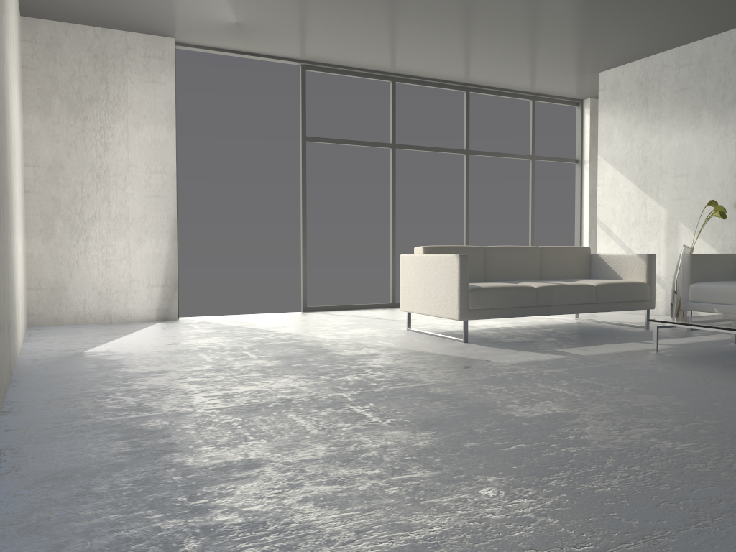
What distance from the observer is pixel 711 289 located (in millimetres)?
4733

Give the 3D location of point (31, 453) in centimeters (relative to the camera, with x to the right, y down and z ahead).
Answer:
(-102, 54, 193)

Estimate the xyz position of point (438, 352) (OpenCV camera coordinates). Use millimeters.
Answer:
(429, 464, 3861)

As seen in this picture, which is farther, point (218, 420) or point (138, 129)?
point (138, 129)

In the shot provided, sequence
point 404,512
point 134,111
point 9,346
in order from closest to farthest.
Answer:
point 404,512, point 9,346, point 134,111

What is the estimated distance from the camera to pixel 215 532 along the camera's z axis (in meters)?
1.39

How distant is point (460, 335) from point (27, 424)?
120 inches

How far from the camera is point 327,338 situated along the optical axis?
4473 mm

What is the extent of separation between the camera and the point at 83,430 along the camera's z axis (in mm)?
2180

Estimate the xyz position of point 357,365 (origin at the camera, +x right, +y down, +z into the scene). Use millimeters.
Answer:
(-56, 481, 3427)

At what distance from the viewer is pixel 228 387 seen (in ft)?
9.41

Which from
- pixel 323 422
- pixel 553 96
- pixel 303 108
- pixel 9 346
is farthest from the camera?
pixel 553 96

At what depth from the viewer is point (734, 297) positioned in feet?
15.0

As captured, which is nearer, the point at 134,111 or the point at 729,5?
the point at 729,5

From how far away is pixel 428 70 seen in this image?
6634mm

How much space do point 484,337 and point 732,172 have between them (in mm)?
2799

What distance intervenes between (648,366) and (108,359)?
2.97m

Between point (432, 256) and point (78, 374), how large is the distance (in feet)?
7.86

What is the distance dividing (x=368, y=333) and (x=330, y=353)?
0.93 meters

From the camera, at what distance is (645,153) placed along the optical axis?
20.5 feet

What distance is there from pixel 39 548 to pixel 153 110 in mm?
4859

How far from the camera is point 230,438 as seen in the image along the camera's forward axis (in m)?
2.09

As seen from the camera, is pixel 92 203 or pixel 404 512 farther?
pixel 92 203
